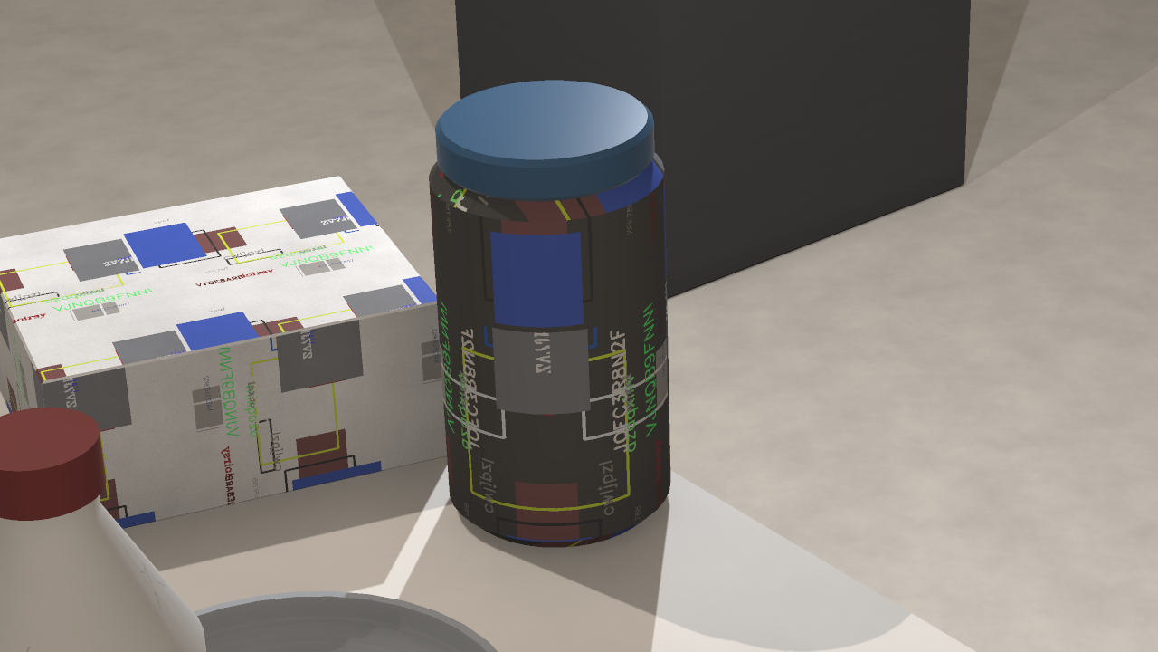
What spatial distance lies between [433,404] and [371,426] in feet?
0.08

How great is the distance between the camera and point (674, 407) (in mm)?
2377

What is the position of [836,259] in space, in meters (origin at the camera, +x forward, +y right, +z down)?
(2.642, 0.261, -0.067)

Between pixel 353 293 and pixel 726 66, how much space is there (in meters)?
1.58

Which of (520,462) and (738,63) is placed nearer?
(520,462)

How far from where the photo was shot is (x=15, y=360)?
96.9cm

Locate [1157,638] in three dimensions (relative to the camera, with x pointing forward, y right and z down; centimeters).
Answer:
(201.9, 44.8, 24.2)

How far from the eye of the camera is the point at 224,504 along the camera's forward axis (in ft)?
3.13

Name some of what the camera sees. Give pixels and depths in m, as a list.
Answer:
- jar [552, 311]: 0.874 m

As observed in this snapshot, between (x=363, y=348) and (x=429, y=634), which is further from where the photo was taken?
(x=363, y=348)

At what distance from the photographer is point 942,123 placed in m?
2.73

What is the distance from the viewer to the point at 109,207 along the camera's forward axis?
110.94 inches

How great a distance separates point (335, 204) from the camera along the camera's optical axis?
103.4cm

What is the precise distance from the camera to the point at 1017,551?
2.14 metres

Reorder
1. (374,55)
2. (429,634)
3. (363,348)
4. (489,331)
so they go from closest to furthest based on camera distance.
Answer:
(429,634) < (489,331) < (363,348) < (374,55)

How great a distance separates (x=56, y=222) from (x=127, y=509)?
1.90 metres

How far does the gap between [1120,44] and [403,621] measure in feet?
8.08

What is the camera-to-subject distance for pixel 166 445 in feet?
3.07
